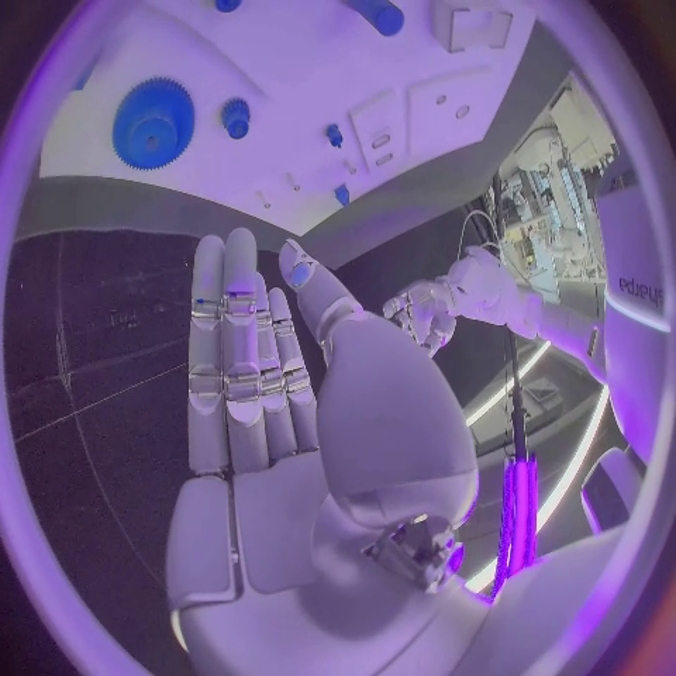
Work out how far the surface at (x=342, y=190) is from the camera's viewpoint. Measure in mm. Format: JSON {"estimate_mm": 262}
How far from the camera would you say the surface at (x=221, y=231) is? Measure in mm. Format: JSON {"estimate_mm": 235}
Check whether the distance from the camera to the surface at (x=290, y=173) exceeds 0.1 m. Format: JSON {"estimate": true}
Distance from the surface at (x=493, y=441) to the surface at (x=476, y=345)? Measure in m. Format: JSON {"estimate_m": 2.655}
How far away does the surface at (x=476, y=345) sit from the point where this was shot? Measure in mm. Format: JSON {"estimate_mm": 1152}
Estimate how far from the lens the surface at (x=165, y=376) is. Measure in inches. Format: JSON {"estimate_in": 20.0}
